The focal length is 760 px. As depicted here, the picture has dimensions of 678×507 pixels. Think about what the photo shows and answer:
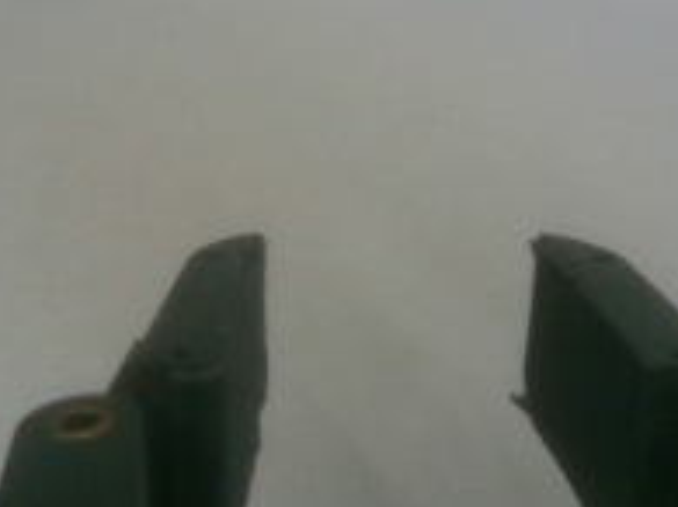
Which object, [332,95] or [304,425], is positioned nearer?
[304,425]

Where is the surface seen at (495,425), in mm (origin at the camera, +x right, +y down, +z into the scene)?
(31, 34, 152)

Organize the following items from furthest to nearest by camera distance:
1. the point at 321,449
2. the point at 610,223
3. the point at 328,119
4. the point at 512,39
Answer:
the point at 512,39 > the point at 328,119 > the point at 610,223 > the point at 321,449

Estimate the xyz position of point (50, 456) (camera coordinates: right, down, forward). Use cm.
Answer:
(-2.4, 1.7, 6.3)

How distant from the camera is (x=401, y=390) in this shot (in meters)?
0.156

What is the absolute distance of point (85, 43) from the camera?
225 millimetres

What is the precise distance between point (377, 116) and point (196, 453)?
148mm

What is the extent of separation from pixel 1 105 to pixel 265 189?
82mm

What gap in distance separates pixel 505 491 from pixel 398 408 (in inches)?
1.03

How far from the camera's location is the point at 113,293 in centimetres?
17.0

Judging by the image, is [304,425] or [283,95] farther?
[283,95]

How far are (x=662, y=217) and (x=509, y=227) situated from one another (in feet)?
0.124

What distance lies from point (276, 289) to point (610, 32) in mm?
134

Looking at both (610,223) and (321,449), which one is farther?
(610,223)

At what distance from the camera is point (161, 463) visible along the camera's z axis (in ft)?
0.230

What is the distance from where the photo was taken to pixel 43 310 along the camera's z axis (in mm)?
168

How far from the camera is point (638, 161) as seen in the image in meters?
0.195

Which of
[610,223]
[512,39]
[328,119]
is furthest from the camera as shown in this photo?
[512,39]

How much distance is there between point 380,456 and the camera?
14.8 cm

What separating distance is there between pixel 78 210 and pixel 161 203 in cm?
2.0

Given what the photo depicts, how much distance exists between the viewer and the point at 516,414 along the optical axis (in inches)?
6.03

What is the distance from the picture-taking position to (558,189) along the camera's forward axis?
0.623 feet

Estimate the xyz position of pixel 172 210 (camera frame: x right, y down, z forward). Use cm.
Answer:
(-4.1, -1.1, 18.6)
